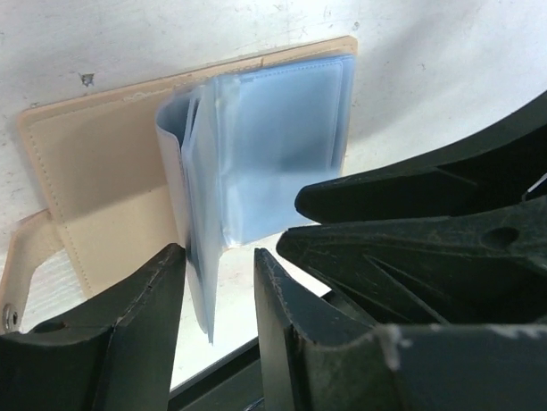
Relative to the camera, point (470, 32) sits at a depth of 0.255 metres.
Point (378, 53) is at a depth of 0.216 metres.
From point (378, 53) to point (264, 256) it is 0.145 metres.
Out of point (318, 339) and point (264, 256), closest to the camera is point (318, 339).
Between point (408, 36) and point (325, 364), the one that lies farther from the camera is point (408, 36).
